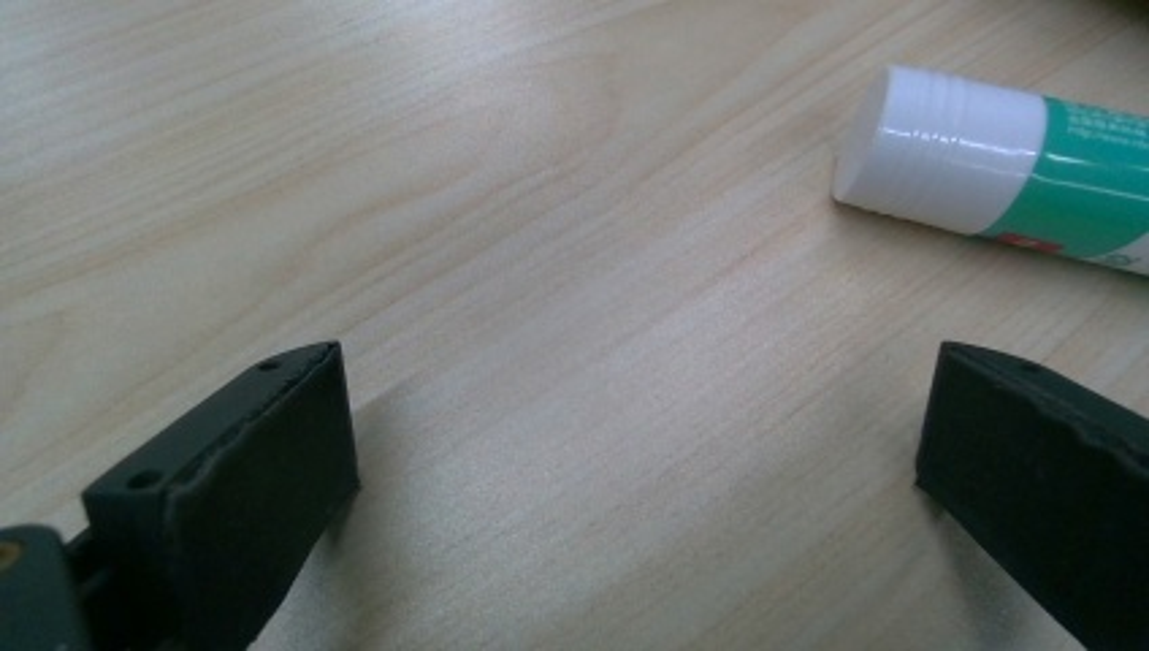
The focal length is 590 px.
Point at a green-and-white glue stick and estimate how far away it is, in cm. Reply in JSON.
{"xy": [1012, 166], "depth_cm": 10.0}
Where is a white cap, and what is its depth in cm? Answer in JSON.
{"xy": [947, 131], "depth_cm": 10.1}
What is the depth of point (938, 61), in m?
0.142
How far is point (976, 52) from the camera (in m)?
0.143
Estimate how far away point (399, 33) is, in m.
0.148
